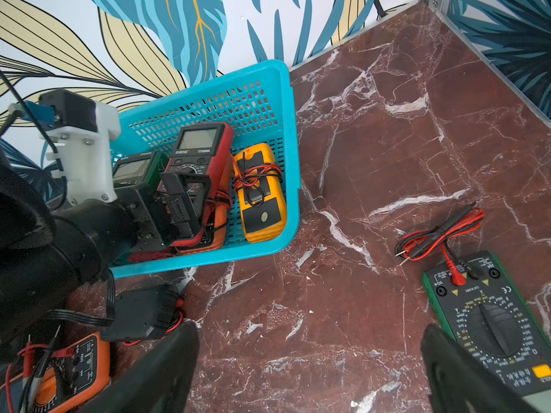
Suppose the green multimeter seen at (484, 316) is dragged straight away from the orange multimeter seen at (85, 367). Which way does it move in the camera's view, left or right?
right

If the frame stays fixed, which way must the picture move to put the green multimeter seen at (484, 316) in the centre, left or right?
left

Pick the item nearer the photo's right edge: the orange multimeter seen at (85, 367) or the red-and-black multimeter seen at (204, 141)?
the red-and-black multimeter

